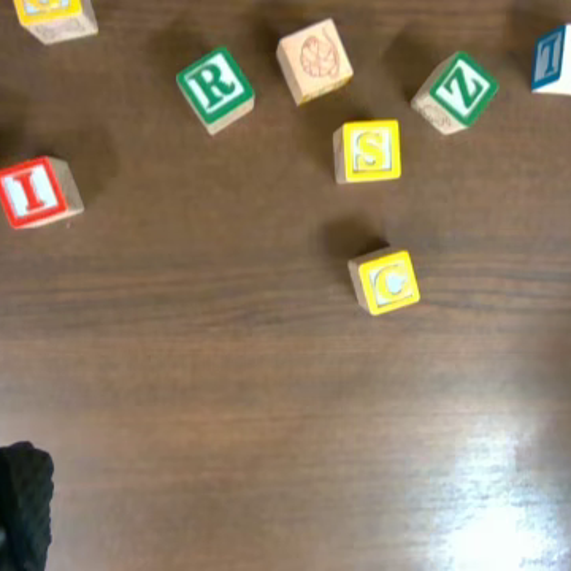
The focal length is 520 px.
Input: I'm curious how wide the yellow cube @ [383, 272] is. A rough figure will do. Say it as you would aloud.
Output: Thirty-three millimetres.
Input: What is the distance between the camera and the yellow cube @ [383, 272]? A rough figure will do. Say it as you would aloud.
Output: Two hundred eighty-seven millimetres.
